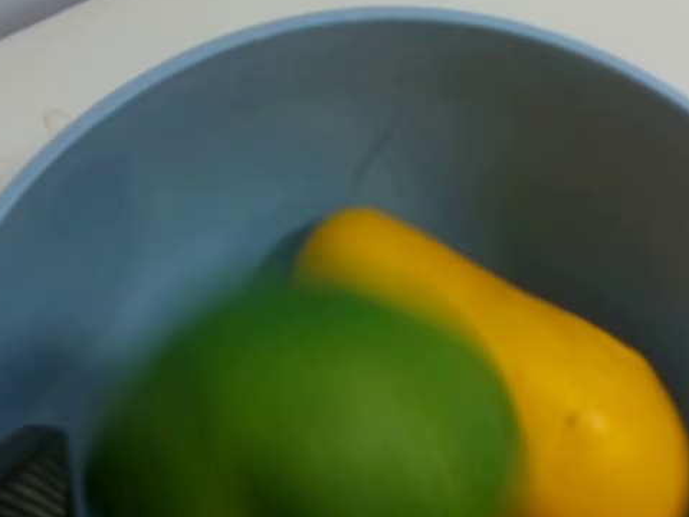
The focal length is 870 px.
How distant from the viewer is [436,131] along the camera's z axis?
209 millimetres

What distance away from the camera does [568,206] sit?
0.207 metres

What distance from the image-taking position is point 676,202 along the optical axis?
19.1 centimetres

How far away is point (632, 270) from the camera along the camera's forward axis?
201 mm

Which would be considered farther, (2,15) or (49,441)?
(2,15)

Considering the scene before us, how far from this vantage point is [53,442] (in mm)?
116

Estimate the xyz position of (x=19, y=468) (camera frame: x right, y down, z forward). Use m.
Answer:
(-0.039, 0.025, 0.106)

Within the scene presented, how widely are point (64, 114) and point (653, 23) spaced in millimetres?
209

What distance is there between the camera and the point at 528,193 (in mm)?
211

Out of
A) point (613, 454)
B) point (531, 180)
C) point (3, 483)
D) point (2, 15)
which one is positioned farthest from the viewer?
point (2, 15)

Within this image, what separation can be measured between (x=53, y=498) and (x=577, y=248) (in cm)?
13.7

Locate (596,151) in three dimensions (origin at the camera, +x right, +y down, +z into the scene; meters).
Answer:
(0.057, -0.024, 0.197)

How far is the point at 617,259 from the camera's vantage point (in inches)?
7.99

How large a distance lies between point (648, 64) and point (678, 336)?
0.495ft

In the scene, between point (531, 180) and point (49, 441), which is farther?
point (531, 180)

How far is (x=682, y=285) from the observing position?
0.631ft

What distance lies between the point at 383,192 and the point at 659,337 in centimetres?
7.4
